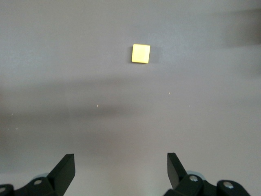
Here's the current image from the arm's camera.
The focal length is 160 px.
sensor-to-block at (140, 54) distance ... 18 inches
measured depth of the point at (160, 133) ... 22 inches
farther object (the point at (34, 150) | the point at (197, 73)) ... the point at (34, 150)
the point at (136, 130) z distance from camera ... 22 inches
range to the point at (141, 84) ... 20 inches
